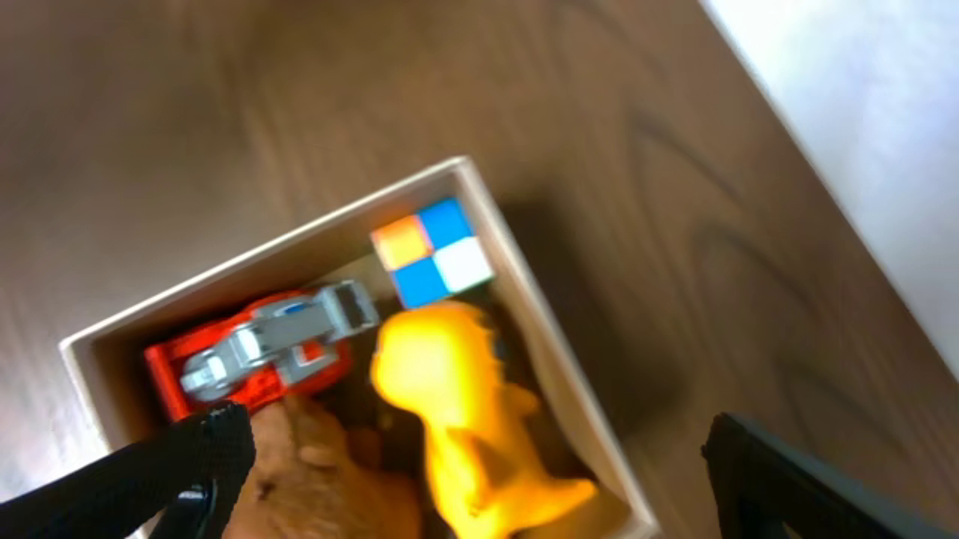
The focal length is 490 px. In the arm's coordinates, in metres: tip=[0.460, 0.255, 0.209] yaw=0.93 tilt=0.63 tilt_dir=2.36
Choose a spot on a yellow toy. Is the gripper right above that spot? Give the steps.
Yellow toy: pixel (438, 372)
Going straight down, the gripper lands at: (445, 398)
Offset right in the image ≈ -0.005 m
Offset up in the image ≈ 0.013 m
Image right, in the arm's axes = (cos(yaw), sin(yaw)) = (cos(0.93), sin(0.93)) = (0.598, 0.802)
Image up, in the arm's axes = (-sin(yaw), cos(yaw)) = (-0.802, 0.598)
Move = offset right × image right + offset up × image up = -0.005 × (0.598, 0.802) + 0.013 × (-0.802, 0.598) = (-0.013, 0.004) m
Target = tip + move = (0.460, 0.255) + (-0.013, 0.004) = (0.447, 0.259) m
Distance to move = √((-0.013)² + 0.004²) = 0.014 m
Lined up (within 0.02 m)? 0.014 < 0.02, so yes
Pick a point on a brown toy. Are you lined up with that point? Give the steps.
Brown toy: pixel (315, 496)
Going straight down, the gripper lands at: (445, 398)
Offset right in the image ≈ -0.056 m
Offset up in the image ≈ -0.040 m
Image right, in the arm's axes = (cos(yaw), sin(yaw)) = (cos(0.93), sin(0.93)) = (0.598, 0.802)
Image up, in the arm's axes = (-sin(yaw), cos(yaw)) = (-0.802, 0.598)
Move = offset right × image right + offset up × image up = -0.056 × (0.598, 0.802) + (-0.040) × (-0.802, 0.598) = (-0.001, -0.069) m
Target = tip + move = (0.460, 0.255) + (-0.001, -0.069) = (0.459, 0.186) m
Distance to move = √((-0.001)² + (-0.069)²) = 0.069 m
Lined up (within 0.02 m)? 0.069 ≥ 0.02, so no
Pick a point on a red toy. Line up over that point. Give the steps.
Red toy: pixel (261, 388)
Going straight down, the gripper lands at: (445, 398)
Offset right in the image ≈ -0.087 m
Offset up in the image ≈ 0.004 m
Image right, in the arm's axes = (cos(yaw), sin(yaw)) = (cos(0.93), sin(0.93)) = (0.598, 0.802)
Image up, in the arm's axes = (-sin(yaw), cos(yaw)) = (-0.802, 0.598)
Move = offset right × image right + offset up × image up = -0.087 × (0.598, 0.802) + 0.004 × (-0.802, 0.598) = (-0.055, -0.067) m
Target = tip + move = (0.460, 0.255) + (-0.055, -0.067) = (0.405, 0.188) m
Distance to move = √((-0.055)² + (-0.067)²) = 0.087 m
Lined up already (within 0.02 m)? 0.087 ≥ 0.02, so no
